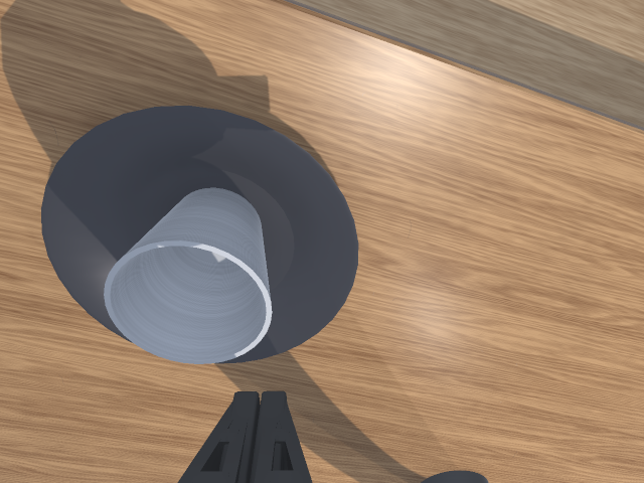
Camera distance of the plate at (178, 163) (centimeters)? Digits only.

26.1

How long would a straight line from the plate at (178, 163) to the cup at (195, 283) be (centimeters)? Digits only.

8.0

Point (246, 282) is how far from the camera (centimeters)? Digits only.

27.6

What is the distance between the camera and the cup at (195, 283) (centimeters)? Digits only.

28.1

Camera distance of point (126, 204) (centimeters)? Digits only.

27.6

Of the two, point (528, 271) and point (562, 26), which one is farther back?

point (562, 26)

